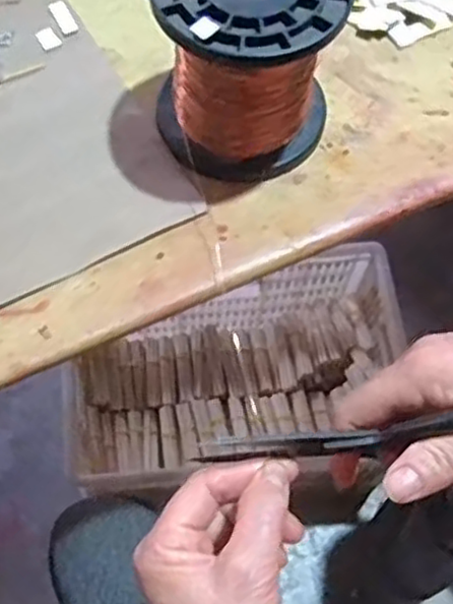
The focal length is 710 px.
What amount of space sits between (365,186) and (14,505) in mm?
837

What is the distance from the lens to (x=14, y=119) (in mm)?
424

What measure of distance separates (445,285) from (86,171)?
0.99 metres

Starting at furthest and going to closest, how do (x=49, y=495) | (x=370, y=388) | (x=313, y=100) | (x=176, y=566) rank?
(x=49, y=495) > (x=313, y=100) > (x=370, y=388) > (x=176, y=566)

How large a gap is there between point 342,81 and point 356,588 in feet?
2.22

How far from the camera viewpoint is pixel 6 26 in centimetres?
45.7

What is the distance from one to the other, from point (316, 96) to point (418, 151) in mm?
67

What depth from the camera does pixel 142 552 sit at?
313 mm

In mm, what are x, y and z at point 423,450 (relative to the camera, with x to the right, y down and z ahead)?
(85, 64, 305)

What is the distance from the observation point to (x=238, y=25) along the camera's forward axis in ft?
1.13

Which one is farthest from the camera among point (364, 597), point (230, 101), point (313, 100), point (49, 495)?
point (49, 495)

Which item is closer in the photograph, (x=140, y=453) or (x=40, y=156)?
(x=40, y=156)

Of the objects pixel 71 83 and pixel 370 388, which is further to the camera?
pixel 71 83

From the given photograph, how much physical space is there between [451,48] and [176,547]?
34.9 centimetres

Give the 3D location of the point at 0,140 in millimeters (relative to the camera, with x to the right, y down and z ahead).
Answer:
(-131, -92, 415)

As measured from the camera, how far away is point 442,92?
451mm

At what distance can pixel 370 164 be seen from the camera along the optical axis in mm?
419

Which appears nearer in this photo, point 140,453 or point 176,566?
point 176,566

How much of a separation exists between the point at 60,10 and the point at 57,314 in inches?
8.42

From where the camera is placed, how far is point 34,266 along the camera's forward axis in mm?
376

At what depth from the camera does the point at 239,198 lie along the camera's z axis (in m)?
0.40

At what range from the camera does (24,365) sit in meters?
0.35

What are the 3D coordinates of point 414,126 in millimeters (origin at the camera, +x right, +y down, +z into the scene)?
(109, -100, 435)
